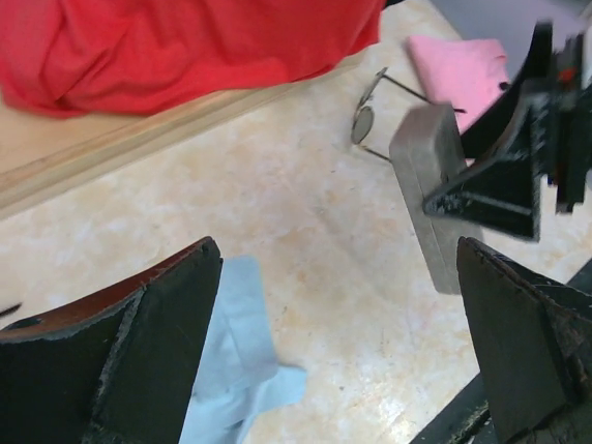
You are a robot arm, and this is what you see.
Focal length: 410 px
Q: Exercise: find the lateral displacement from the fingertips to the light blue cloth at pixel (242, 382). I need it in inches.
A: The left/right displacement of the light blue cloth relative to the tool tip is 3.6 in to the left.
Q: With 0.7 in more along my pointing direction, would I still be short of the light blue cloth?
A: Yes
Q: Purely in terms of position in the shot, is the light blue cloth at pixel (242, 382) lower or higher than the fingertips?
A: The light blue cloth at pixel (242, 382) is lower in the shot.
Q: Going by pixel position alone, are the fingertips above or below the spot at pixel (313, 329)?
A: In the photo, the fingertips are above the spot at pixel (313, 329).
